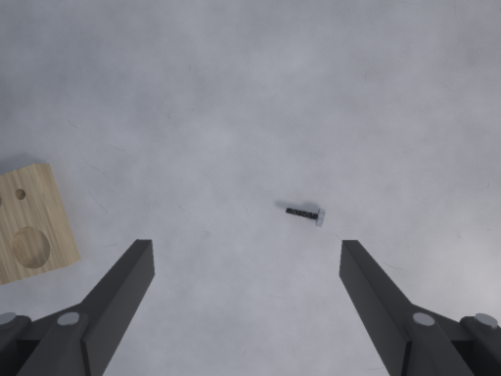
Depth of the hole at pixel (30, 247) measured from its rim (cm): 1.1
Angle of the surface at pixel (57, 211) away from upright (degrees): 0
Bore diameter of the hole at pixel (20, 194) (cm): 1.0
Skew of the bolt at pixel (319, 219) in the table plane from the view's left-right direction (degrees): 12
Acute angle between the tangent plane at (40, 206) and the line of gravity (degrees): 89
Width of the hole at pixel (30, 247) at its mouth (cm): 3.7
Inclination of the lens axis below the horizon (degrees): 81
